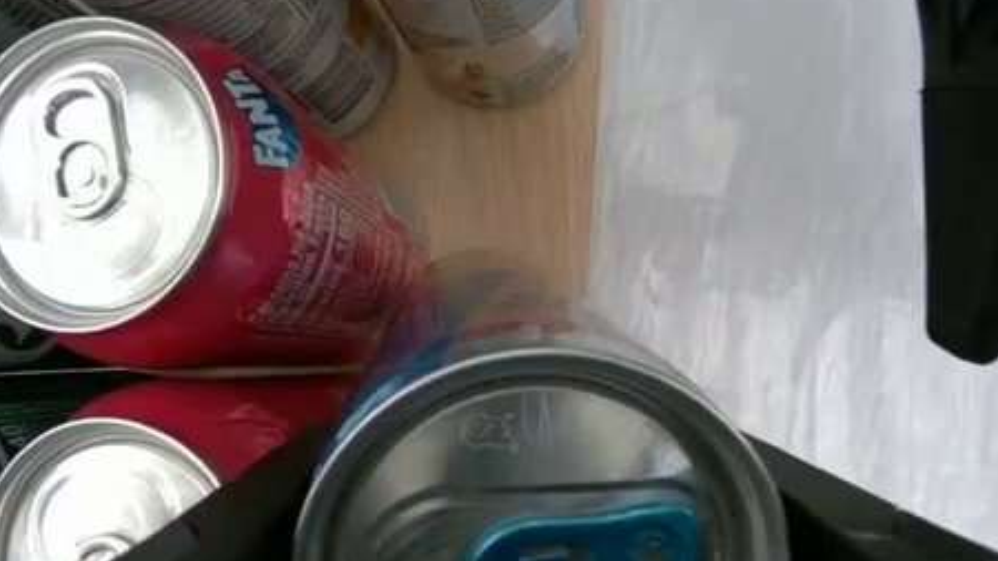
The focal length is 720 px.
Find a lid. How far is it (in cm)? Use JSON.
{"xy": [89, 156], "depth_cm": 12.3}
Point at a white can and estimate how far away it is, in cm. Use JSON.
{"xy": [484, 5], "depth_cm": 16.5}
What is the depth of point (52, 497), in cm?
12.3
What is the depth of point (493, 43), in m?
0.183
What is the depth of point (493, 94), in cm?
22.0
